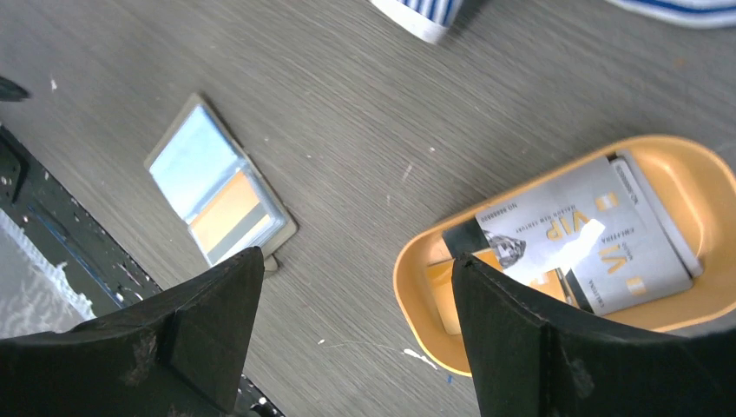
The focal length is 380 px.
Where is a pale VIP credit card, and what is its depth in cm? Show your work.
Pixel: (574, 226)
Opposite edges: (552, 179), (611, 311)
Size in the image = √((611 - 552)² + (311 - 179)²) = 145 px
True size ≈ 9.0 cm
Distance = focal length × true size / size in the image = 380 × 9.0 / 145 = 23.6 cm
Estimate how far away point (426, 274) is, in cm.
27.8
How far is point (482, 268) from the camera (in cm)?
11.9
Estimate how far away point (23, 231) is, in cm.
48.8
